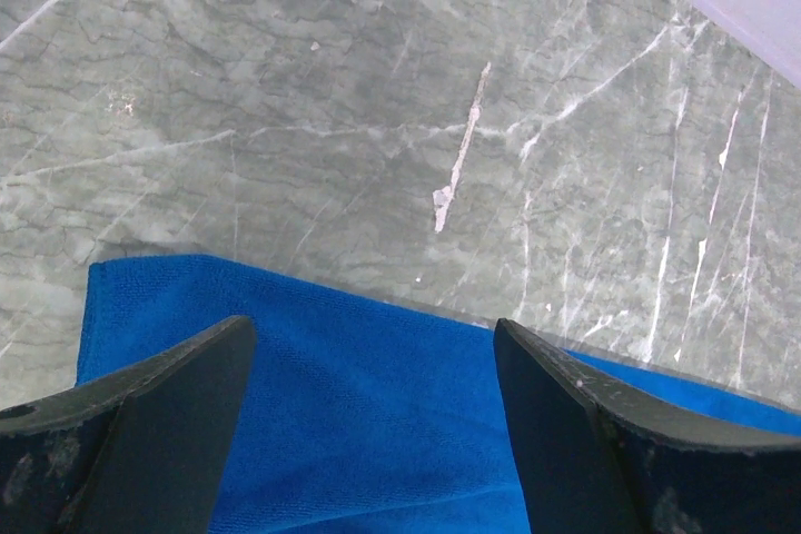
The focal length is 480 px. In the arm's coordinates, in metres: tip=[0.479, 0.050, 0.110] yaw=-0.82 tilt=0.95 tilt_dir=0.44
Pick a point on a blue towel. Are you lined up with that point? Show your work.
Blue towel: at (371, 453)
Where the gripper would land, going straight down: (301, 304)
Gap right in the image ≈ 0.037 m
Gap up in the image ≈ -0.079 m
Image right, in the arm's axes = (cos(yaw), sin(yaw)) = (cos(-0.82), sin(-0.82)) = (0.682, -0.731)
Image up, in the arm's axes = (-sin(yaw), cos(yaw)) = (0.731, 0.682)
Move = gap right × image right + gap up × image up = 0.037 × (0.682, -0.731) + (-0.079) × (0.731, 0.682) = (-0.033, -0.081) m
Target = tip + move = (0.479, 0.050) + (-0.033, -0.081) = (0.446, -0.031) m
Length of the move = √((-0.033)² + (-0.081)²) = 0.087 m
Lined up (within 0.02 m)? 0.087 ≥ 0.02, so no
